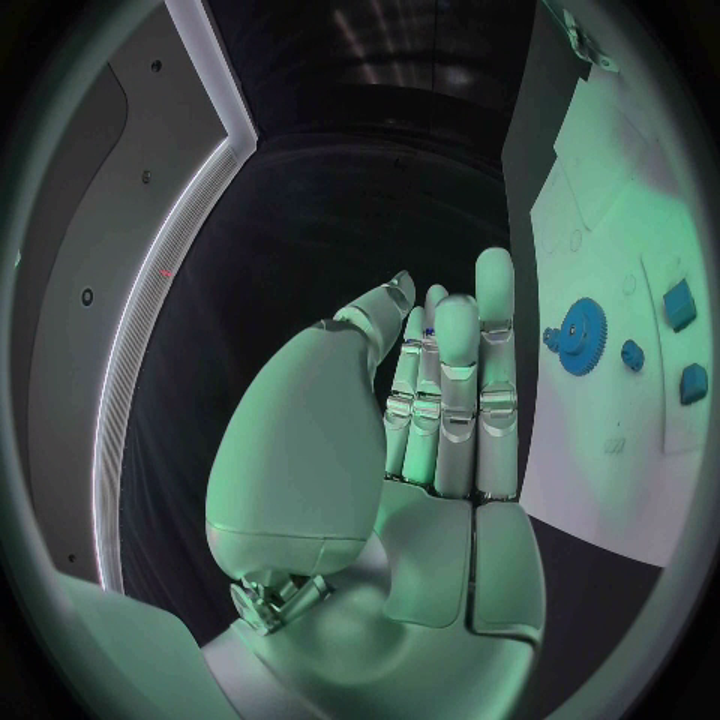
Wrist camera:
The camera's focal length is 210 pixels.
point (209,437) distance from lens: 672mm
Euclidean distance point (236,153) to point (209,437): 1696mm
point (236,153) z distance from camera: 1124mm
camera distance point (387,134) minus point (423,176): 134mm
range to point (324,312): 704mm
lens-to-point (489,227) distance: 702mm
measured depth of point (398,257): 718mm
